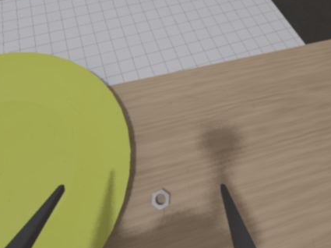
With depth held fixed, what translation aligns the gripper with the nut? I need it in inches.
0.1 right / 2.6 down

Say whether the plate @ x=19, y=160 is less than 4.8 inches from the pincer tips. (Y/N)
N

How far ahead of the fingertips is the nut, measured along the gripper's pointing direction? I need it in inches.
2.5

